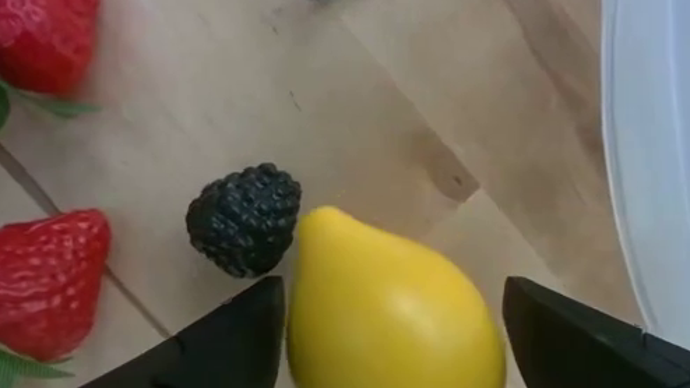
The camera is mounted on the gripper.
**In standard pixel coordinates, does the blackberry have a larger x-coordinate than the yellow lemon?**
no

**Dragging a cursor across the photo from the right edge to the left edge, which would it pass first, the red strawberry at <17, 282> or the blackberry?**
the blackberry

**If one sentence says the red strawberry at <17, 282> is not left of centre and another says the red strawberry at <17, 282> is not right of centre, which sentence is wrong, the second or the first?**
the first

